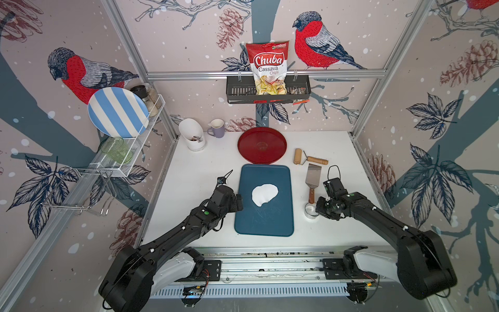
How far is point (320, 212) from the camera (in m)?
0.79
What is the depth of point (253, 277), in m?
0.74
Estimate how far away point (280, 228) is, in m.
0.85
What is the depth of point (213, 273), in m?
0.74
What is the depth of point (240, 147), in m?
1.18
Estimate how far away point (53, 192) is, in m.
0.55
